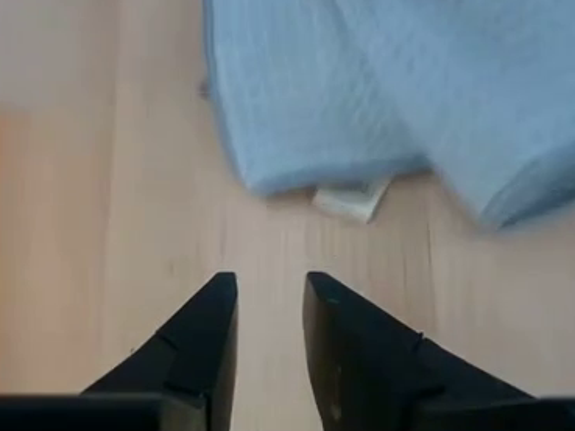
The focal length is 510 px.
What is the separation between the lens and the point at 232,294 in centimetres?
9.3

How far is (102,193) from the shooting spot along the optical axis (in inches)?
9.41

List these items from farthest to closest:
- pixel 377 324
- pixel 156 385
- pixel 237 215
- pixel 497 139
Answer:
pixel 237 215 > pixel 497 139 > pixel 377 324 > pixel 156 385

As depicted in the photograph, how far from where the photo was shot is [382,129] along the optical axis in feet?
0.688

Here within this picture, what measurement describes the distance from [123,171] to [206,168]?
43mm

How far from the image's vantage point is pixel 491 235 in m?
0.199

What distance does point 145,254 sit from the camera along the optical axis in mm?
228

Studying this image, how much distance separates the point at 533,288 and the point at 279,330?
3.72 inches

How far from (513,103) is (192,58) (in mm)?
143

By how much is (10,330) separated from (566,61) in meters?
0.260

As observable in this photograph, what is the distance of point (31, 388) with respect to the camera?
22.7cm

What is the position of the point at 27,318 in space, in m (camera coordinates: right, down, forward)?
(-0.129, 0.051, 0.236)

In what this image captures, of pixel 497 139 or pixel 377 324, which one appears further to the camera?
pixel 497 139

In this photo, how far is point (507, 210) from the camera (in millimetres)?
187

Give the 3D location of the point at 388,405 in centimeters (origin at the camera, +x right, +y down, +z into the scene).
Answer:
(1.3, 2.6, 7.1)

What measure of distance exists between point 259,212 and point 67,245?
0.099m

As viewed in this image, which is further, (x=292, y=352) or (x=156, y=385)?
(x=292, y=352)

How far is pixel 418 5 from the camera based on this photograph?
19.8 cm

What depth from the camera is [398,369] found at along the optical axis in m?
0.069

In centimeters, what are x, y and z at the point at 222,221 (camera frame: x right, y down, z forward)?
(-3.0, 0.3, 22.3)

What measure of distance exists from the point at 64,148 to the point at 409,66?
0.170 metres

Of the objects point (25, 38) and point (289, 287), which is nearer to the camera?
point (289, 287)

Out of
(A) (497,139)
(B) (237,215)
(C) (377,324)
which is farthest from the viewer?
(B) (237,215)
